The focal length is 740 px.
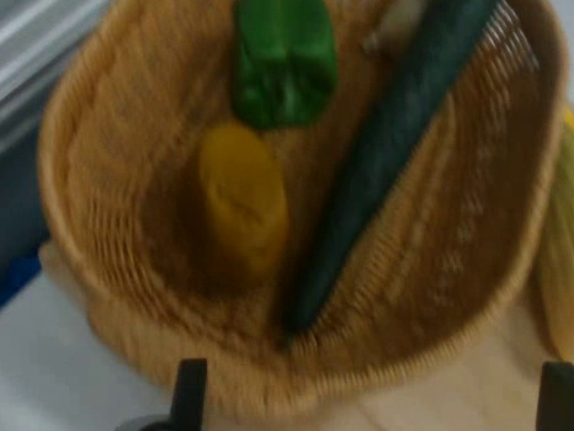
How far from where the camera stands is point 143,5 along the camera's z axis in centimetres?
46.8

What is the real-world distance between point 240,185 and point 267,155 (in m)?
0.028

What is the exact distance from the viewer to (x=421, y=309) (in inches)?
16.34

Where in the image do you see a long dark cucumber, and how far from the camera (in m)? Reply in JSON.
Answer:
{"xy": [393, 137], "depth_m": 0.424}

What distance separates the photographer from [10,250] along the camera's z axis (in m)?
0.699

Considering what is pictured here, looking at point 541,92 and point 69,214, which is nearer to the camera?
point 69,214

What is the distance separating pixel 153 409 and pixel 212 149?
14.5cm

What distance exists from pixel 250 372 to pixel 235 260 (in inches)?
2.69

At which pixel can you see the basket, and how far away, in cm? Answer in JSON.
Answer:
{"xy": [160, 309], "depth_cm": 41.1}

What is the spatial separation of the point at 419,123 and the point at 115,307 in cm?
20.1

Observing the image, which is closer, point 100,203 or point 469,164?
point 100,203

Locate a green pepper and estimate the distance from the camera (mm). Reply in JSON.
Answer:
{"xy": [282, 51], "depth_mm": 447}

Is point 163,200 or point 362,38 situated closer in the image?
point 163,200

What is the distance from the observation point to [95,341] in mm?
406

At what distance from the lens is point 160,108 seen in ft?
1.574

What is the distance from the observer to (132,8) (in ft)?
1.495

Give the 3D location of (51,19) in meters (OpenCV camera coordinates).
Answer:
(-0.175, -0.146, 0.554)

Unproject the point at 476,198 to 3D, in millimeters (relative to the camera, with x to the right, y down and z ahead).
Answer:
(111, -10, 449)

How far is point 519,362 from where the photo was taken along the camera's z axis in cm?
43.1

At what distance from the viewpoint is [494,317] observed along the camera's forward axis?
14.07 inches

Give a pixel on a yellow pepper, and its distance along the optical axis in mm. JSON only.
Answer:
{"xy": [243, 205], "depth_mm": 393}
